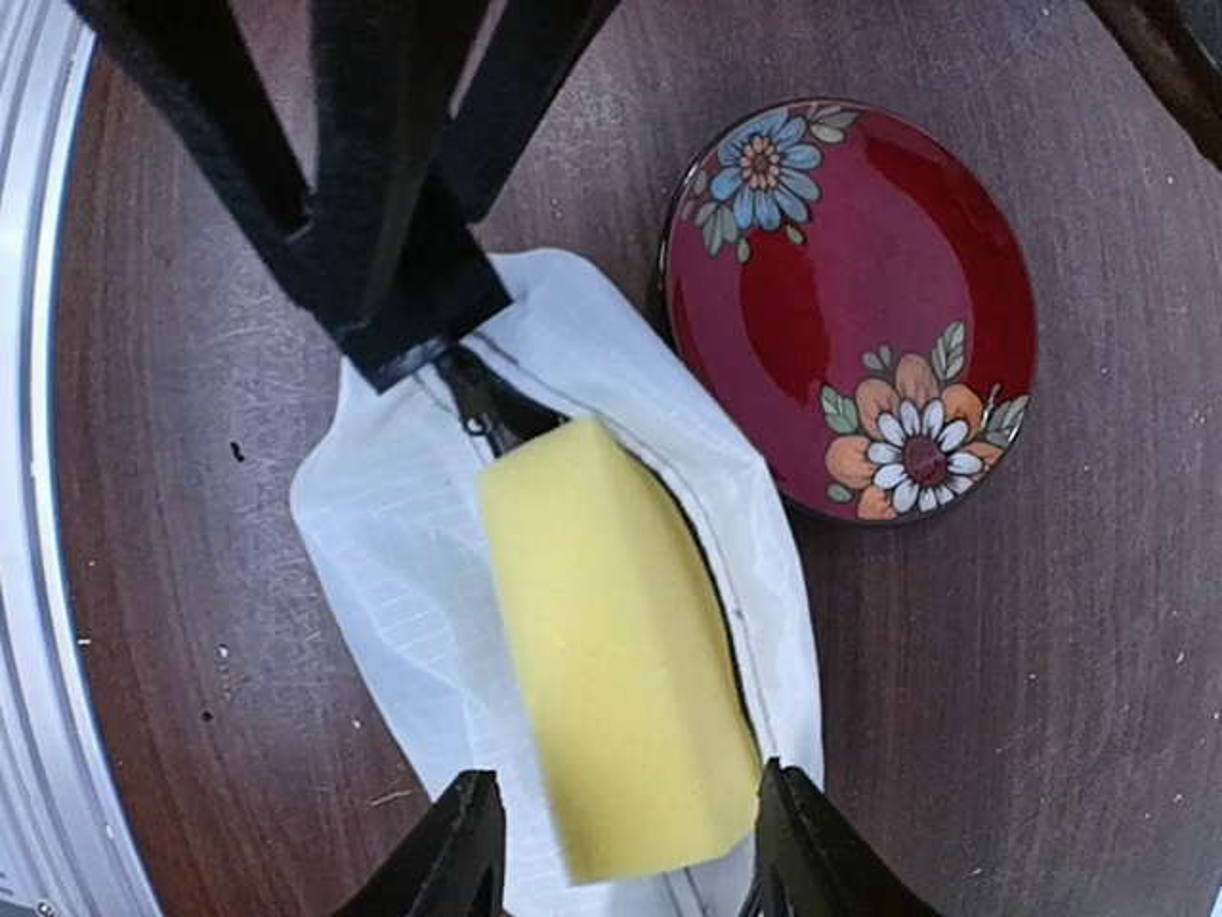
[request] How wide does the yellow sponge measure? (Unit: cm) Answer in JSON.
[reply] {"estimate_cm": 4.3}
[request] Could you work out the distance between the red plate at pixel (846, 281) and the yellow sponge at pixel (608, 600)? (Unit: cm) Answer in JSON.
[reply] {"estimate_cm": 16.1}
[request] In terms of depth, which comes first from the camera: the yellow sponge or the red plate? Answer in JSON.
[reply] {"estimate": "yellow sponge"}
